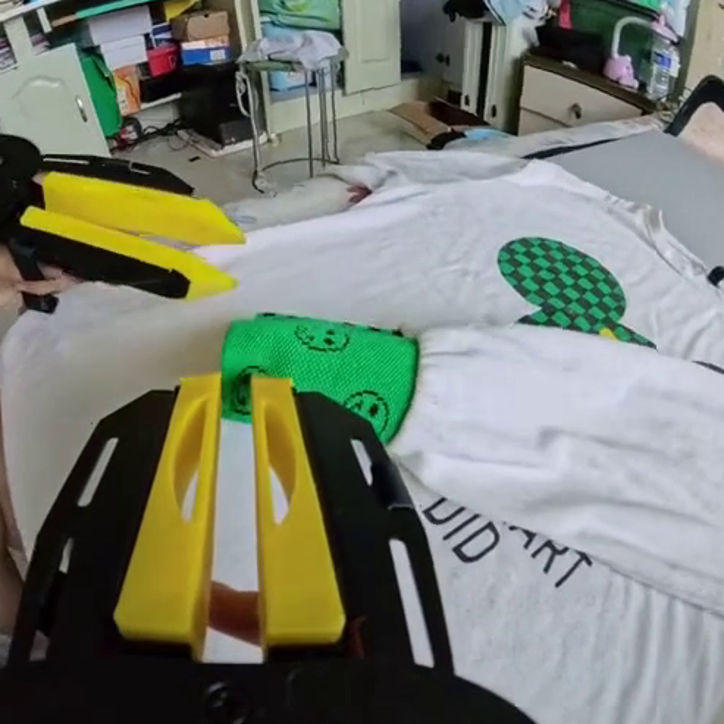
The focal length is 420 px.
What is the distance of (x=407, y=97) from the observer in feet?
7.21

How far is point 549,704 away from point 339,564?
0.17 m

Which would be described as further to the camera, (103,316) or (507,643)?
(103,316)

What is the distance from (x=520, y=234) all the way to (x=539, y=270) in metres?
0.06

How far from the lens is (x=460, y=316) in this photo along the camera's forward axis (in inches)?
12.02

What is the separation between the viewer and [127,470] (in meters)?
0.07

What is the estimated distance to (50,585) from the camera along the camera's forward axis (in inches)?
1.97

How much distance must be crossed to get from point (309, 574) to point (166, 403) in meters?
0.06

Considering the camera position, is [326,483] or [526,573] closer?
[326,483]

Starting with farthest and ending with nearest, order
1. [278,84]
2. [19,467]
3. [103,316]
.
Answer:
1. [278,84]
2. [103,316]
3. [19,467]

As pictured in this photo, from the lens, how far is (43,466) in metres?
0.20

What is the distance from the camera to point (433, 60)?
7.386ft

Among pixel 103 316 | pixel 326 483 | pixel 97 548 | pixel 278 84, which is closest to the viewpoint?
pixel 97 548

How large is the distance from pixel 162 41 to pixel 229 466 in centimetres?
222.6

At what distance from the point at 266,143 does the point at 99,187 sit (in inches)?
76.42

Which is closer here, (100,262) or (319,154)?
(100,262)

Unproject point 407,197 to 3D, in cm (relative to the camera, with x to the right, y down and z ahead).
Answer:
(5.3, -16.7, 41.8)

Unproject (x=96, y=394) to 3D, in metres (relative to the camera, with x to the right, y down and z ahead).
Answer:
(-0.175, 0.020, 0.236)

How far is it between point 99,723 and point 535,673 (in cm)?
19.4

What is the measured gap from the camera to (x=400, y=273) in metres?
0.33

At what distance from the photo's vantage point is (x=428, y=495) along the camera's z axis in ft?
0.70

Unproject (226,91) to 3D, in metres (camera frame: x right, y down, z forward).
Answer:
(-0.520, -1.217, 1.573)

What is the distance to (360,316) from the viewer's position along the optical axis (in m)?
0.30
